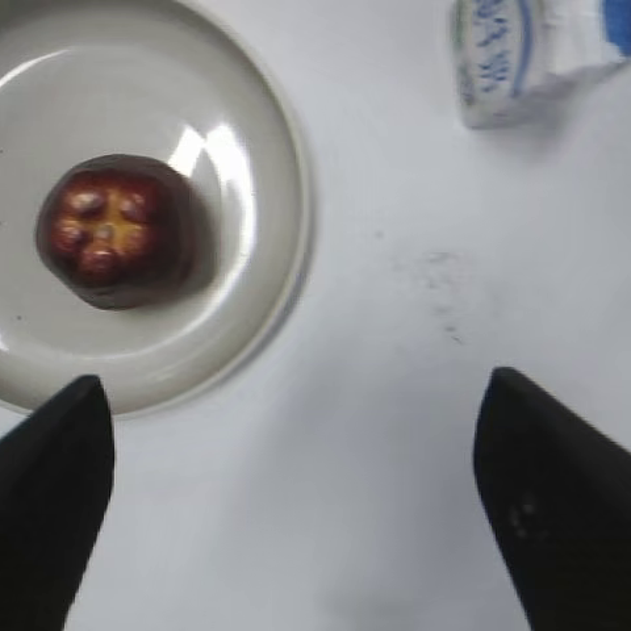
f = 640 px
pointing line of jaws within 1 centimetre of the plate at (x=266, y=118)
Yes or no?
No

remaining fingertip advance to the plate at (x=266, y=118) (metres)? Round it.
0.19

